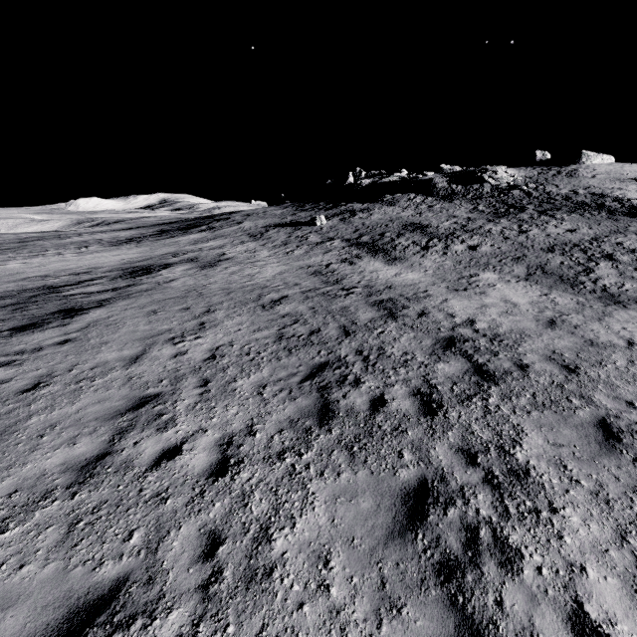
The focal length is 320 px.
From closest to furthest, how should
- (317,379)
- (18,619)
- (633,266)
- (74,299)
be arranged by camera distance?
1. (18,619)
2. (317,379)
3. (74,299)
4. (633,266)

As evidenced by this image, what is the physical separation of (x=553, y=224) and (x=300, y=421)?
28447mm

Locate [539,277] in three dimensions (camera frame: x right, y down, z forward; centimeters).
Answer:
(1114, -208, 1602)

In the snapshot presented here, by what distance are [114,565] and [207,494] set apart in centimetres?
128

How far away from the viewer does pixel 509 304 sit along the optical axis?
499 inches

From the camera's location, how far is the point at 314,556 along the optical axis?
12.9 ft

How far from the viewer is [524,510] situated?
14.5 ft

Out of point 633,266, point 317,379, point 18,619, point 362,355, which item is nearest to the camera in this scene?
point 18,619

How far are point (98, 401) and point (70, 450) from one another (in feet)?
5.20

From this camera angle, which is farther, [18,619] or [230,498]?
[230,498]

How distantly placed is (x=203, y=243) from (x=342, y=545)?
31.6 m

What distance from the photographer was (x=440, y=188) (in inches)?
1802

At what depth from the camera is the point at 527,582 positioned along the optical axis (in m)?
3.61

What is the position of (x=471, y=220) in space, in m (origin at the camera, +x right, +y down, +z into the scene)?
(14.23, -9.13, 29.66)

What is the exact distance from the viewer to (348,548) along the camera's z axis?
404 cm

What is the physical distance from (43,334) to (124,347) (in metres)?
3.56

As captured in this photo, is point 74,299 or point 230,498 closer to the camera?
point 230,498

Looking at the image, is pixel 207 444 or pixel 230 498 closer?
pixel 230 498

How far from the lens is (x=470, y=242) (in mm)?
22984

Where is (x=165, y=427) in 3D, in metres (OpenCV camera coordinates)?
(-2.97, 2.12, 6.19)

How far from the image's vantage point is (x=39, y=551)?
3.98m

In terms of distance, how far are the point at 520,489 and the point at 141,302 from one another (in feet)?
47.4

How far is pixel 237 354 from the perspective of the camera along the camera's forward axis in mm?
9117
